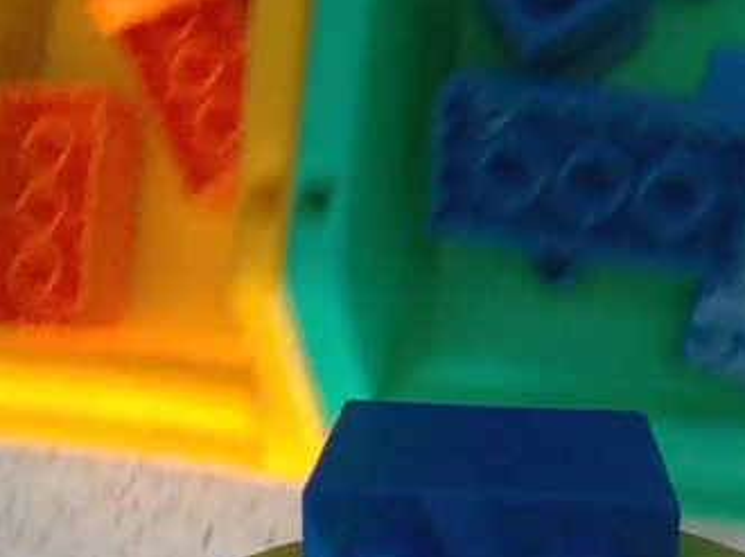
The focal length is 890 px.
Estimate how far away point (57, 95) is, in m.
0.225
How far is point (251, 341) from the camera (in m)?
0.165
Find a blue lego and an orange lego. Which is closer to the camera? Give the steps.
Blue lego: at (491, 551), depth: about 7.3 cm
Orange lego: at (64, 145), depth: about 22.5 cm
Compare the depths: 7.3 < 22.5
Closer to the camera: blue lego
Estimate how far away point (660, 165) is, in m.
0.177
